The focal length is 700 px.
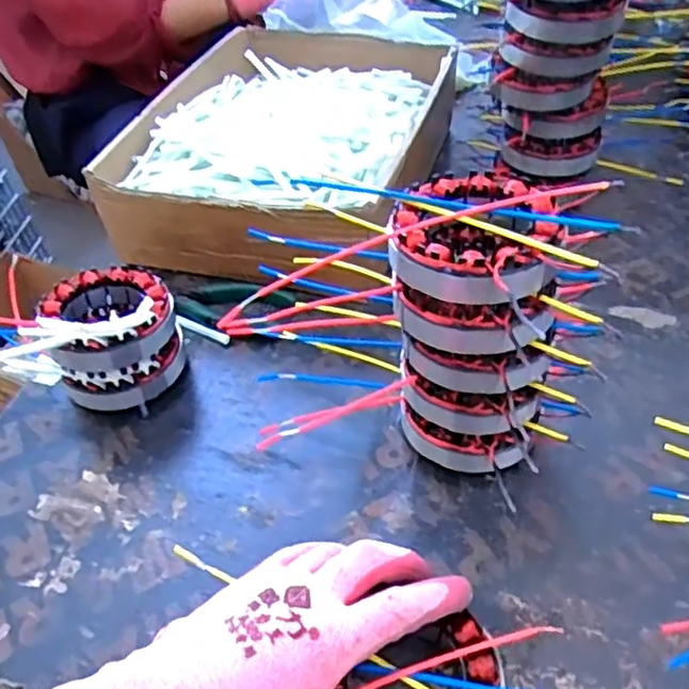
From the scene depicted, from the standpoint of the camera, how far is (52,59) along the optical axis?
1029mm

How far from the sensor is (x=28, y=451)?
46.8 centimetres

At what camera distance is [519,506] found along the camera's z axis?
41.5 cm

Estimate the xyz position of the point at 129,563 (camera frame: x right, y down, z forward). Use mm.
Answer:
(-124, 127, 403)

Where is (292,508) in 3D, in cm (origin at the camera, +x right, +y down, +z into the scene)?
(-3.2, 10.0, 42.5)

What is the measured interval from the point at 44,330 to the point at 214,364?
12.7 centimetres

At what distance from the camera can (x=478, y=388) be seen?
387 millimetres

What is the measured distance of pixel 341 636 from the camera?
0.946 ft

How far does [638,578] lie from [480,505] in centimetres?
9.3

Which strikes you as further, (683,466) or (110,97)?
(110,97)

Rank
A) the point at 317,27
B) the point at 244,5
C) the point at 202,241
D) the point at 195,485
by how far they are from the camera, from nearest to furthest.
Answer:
the point at 195,485, the point at 202,241, the point at 317,27, the point at 244,5

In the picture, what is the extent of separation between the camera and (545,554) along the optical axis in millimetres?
392

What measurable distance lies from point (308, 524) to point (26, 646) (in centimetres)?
16.5

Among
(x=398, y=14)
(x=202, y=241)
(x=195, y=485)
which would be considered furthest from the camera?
(x=398, y=14)

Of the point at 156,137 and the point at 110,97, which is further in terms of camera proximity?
the point at 110,97

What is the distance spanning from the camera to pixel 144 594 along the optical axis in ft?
1.271

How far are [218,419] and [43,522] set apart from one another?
12.5cm

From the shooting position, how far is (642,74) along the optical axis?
0.703m

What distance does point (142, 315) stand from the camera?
0.450 meters

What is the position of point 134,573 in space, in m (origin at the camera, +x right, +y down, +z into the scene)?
(-0.120, 0.131, 0.397)

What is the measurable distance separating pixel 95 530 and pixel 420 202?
0.273 m

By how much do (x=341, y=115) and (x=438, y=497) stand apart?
352mm

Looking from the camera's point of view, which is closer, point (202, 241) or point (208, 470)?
point (208, 470)
